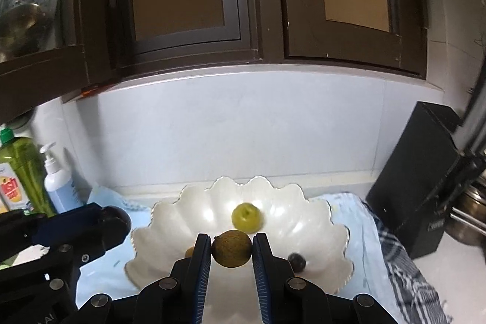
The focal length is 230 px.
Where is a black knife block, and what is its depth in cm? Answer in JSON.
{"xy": [413, 184], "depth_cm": 25.8}
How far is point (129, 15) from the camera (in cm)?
37.6
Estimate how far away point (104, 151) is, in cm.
38.0
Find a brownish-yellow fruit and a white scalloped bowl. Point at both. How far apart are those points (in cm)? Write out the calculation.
Brownish-yellow fruit: at (231, 248), depth ≈ 11.7 cm
White scalloped bowl: at (297, 225), depth ≈ 33.9 cm
Difference in the image plane ≈ 10.8 cm
Depth difference = 33.9 − 11.7 = 22.2 cm
Straight-line distance = √(difference in the image plane² + depth difference²) = √(10.8² + 22.2²) = 24.7 cm
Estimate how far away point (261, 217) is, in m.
0.35
